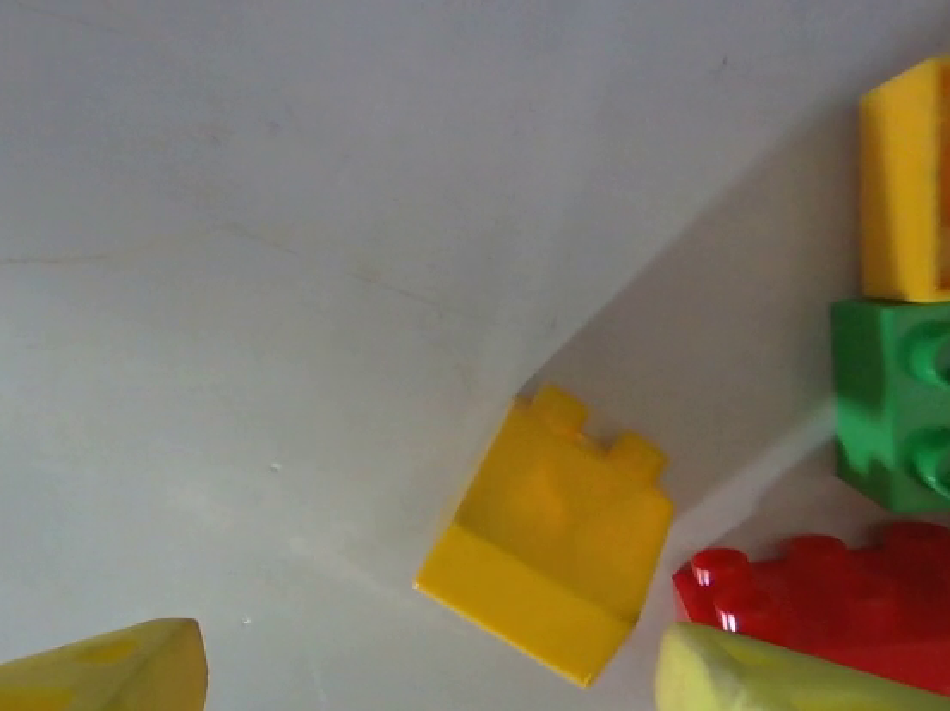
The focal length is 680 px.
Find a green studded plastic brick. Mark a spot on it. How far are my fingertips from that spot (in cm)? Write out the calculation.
Where the fingertips would meet: at (432, 653), depth ≈ 9.4 cm
Green studded plastic brick: at (904, 356), depth ≈ 9.7 cm
Forward = object depth - fingertip depth = 9.7 - 9.4 = 0.3 cm
Right of the fingertips ≈ 6.8 cm
Down from the fingertips ≈ -4.2 cm
Distance = √(forward² + right² + down²) = √(0.3² + 6.8² + (-4.2)²) = 8.0 cm
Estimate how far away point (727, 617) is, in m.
0.105
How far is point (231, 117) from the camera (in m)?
0.124
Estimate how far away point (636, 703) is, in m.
0.135
